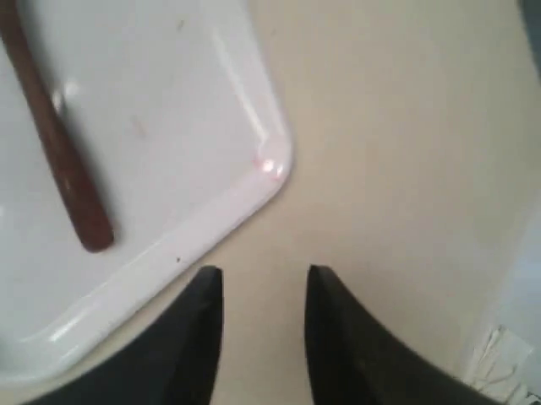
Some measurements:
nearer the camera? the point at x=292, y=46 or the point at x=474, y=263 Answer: the point at x=292, y=46
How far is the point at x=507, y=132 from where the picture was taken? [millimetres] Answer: 437 mm
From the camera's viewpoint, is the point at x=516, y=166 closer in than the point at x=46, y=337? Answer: no
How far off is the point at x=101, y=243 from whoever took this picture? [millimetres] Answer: 204 mm
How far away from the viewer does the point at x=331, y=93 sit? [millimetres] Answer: 283 mm
